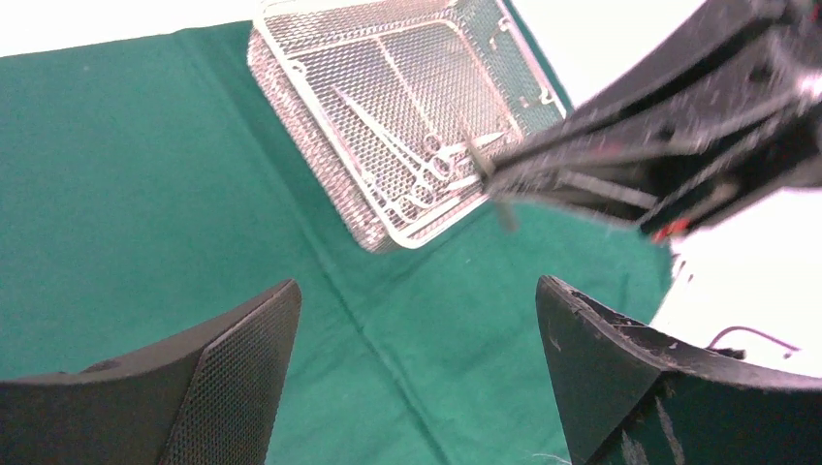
In gripper-forward terms, how far away is the green cloth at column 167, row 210 from the tips? -> 141 millimetres
Give me the side offset to the green cloth, measured from the fingertips. -> 196 millimetres left
